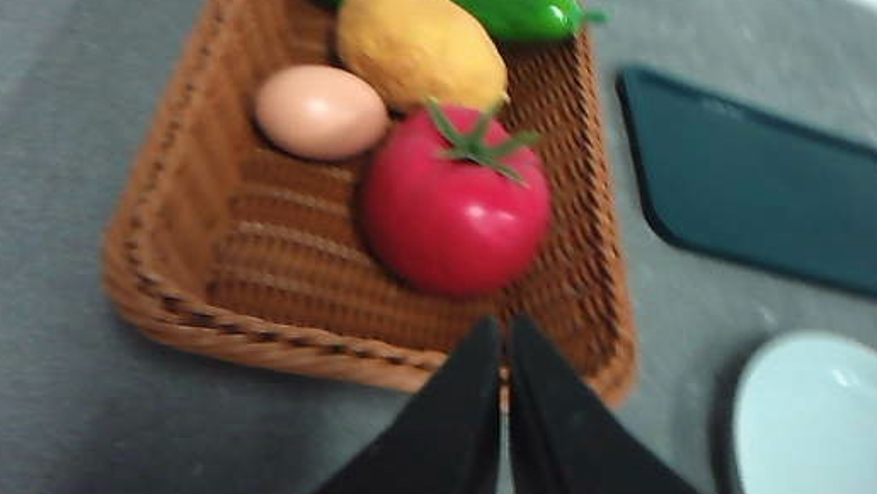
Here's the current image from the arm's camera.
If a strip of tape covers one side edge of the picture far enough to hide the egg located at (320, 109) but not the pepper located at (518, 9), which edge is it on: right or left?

Left.

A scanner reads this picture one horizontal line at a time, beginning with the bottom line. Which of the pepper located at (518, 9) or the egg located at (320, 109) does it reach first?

The egg.

